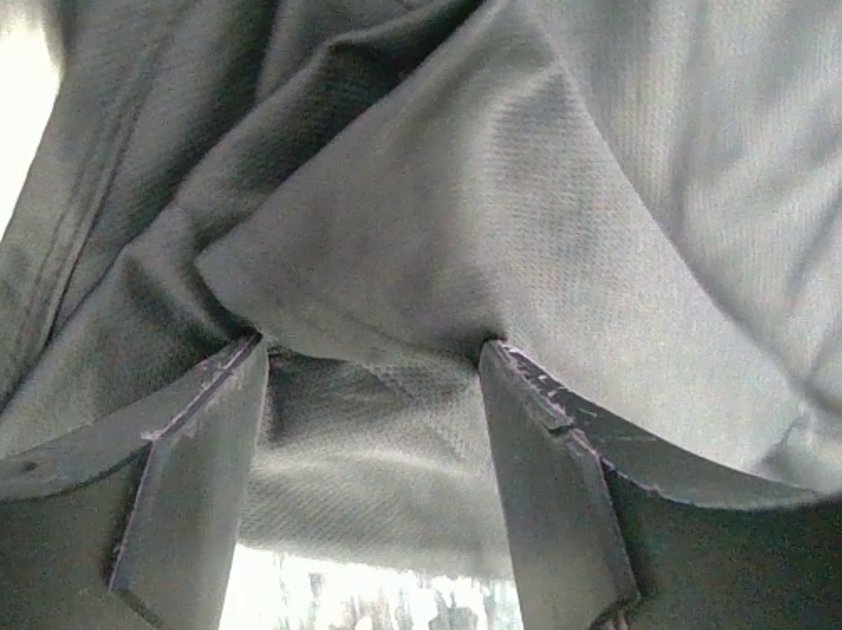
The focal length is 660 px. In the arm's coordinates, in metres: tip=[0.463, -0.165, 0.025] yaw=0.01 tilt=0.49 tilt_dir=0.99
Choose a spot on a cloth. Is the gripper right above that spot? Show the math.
Cloth: pixel (393, 116)
Where the gripper would land: (366, 350)
Gap right in the picture ≈ 0.007 m
Gap up in the picture ≈ 0.053 m
Picture right, in the arm's axes = (cos(yaw), sin(yaw)) = (cos(0.01), sin(0.01)) = (1.000, 0.010)
Picture up, in the arm's axes = (-sin(yaw), cos(yaw)) = (-0.010, 1.000)
Move = gap right × picture right + gap up × picture up = 0.007 × (1.000, 0.010) + 0.053 × (-0.010, 1.000) = (0.006, 0.053) m
Goal = tip + move = (0.463, -0.165) + (0.006, 0.053) = (0.469, -0.112) m
Distance to move = √(0.006² + 0.053²) = 0.053 m
Lined up (within 0.02 m)? 0.053 ≥ 0.02, so no
